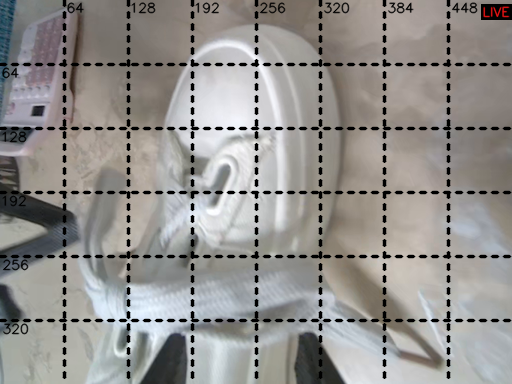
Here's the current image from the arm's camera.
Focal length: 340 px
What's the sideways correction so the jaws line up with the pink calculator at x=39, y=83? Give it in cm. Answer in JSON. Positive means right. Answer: {"right_cm": -20.1}
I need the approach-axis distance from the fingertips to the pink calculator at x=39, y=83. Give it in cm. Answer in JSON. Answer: {"value_cm": 28.4}
